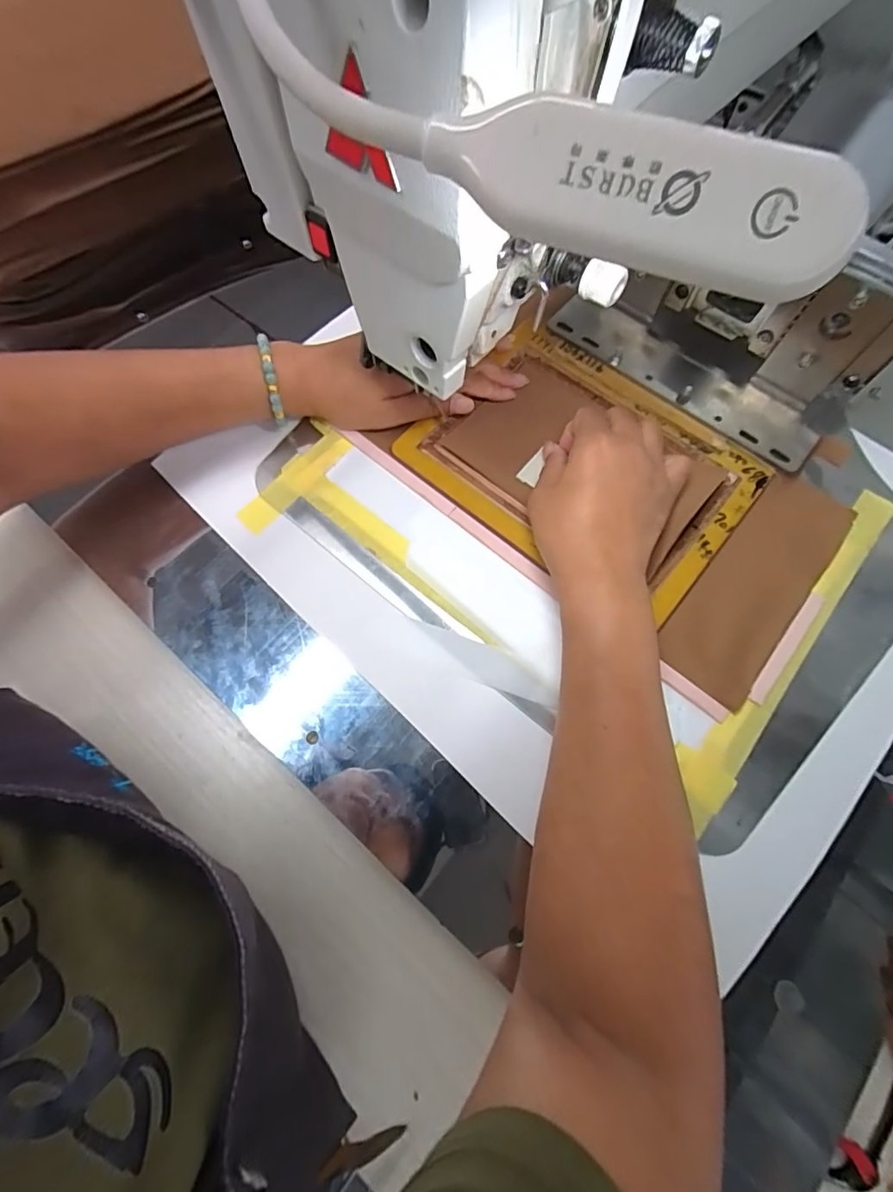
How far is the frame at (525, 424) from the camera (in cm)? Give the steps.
Edges: (406, 431), (679, 605)
True span: about 24.0 cm
Span in the image = sqrt((679 - 406)^2 + (605 - 431)^2) = 324 px
Focal length: about 480 px
Distance = focal length * true span / span in the image = 480 * 24.0 / 324 = 35.6 cm
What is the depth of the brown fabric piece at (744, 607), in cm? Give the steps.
Edges: (822, 490), (692, 684)
True span: about 15.9 cm
Span in the image = sqrt((822 - 692)^2 + (684 - 490)^2) = 234 px
Distance = focal length * true span / span in the image = 480 * 15.9 / 234 = 32.6 cm
